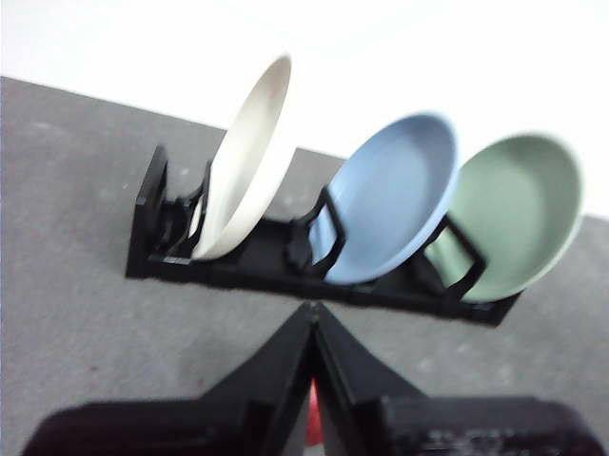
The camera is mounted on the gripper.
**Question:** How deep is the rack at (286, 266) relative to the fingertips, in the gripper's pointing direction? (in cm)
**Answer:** About 30.6 cm

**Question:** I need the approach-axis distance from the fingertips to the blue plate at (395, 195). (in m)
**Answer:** About 0.332 m

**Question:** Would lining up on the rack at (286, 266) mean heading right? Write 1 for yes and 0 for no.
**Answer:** 0

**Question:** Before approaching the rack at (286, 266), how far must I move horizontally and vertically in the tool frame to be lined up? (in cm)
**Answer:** 2.7 cm to the left, 12.5 cm down

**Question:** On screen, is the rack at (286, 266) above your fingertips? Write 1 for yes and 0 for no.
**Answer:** 1

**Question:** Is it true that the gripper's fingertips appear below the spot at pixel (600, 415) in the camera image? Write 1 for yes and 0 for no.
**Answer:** 0

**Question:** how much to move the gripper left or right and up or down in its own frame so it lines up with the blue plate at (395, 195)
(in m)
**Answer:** 0.087 m to the right, 0.055 m down

